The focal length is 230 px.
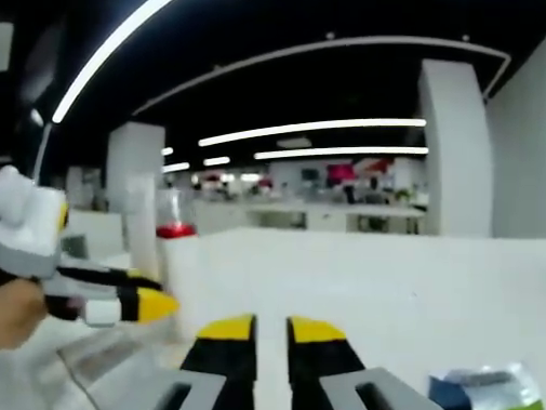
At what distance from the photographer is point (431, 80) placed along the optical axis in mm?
1927

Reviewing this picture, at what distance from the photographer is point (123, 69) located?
2.494 m

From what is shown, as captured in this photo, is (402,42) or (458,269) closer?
(458,269)

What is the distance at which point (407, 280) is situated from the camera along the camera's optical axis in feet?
1.176

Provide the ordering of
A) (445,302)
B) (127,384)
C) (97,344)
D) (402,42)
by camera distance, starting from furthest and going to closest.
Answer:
(402,42), (445,302), (97,344), (127,384)

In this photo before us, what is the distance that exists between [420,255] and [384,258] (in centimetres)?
11.1

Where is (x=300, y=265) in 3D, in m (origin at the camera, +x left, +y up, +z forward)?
(-0.061, -0.136, 0.502)

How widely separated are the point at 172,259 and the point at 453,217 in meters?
2.663

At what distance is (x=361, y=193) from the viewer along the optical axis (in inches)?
161.39

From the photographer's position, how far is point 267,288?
0.375m

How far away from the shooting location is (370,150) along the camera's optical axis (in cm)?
452.1

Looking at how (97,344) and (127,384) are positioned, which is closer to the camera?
(127,384)

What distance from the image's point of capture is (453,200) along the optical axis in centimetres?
191.5

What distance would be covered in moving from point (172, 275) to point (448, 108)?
2.921m

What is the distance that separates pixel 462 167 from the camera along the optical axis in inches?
72.95

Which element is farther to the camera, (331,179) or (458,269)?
(331,179)

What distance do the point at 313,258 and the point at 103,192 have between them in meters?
5.287

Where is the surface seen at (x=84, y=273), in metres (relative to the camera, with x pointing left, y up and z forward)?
(0.187, -0.065, 0.164)

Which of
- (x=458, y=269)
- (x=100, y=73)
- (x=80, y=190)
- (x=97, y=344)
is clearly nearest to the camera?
(x=97, y=344)

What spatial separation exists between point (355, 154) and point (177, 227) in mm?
4940

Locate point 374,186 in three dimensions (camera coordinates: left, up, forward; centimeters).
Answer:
(-193.4, 36.5, 407.9)

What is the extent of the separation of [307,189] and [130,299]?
4.951 meters

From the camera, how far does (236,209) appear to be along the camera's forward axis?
9.629 ft
